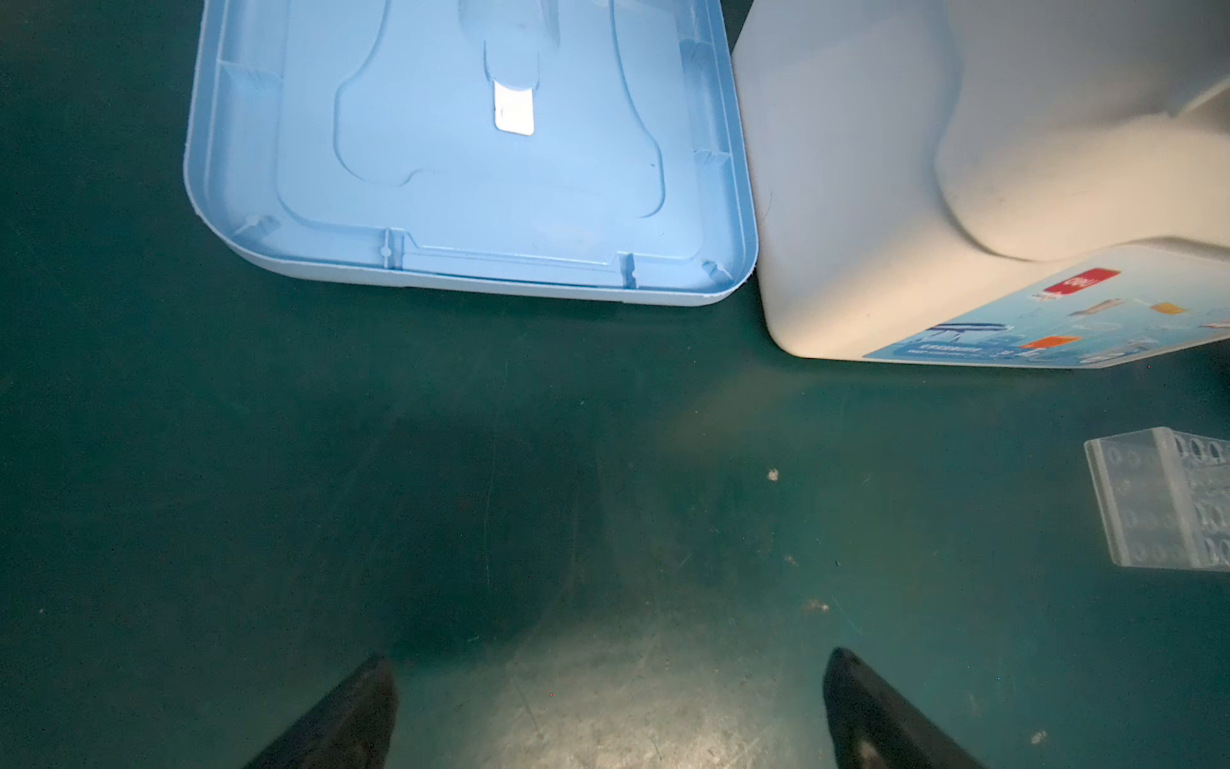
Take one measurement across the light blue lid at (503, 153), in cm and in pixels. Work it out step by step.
Physical size ≈ 24.4 cm
Edges: (185, 153), (744, 153)
Size in pixels = 744 − 185 = 559 px
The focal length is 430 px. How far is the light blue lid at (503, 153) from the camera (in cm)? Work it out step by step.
Depth = focal length × physical size / size in pixels = 430 × 24.4 / 559 = 18.8 cm
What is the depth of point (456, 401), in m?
0.18
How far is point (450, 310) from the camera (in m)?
0.18
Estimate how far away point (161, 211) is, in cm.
16.3
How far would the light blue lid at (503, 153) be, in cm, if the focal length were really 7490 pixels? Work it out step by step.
Depth = focal length × physical size / size in pixels = 7490 × 24.4 / 559 = 326.9 cm
